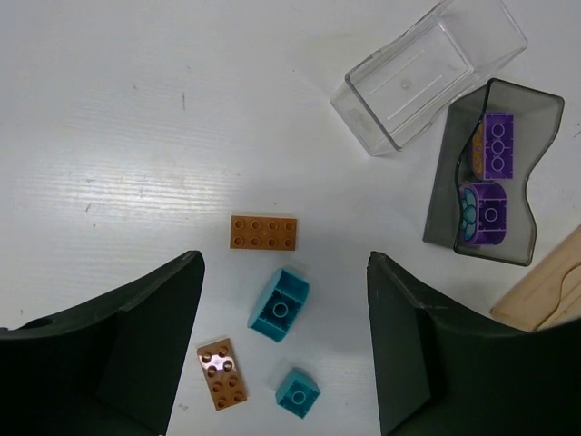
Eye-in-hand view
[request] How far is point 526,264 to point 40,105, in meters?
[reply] 0.464 meters
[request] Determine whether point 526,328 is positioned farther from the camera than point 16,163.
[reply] yes
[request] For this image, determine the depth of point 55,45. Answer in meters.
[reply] 0.315 meters
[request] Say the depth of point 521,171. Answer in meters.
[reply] 0.346 meters
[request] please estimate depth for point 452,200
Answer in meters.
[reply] 0.337 meters
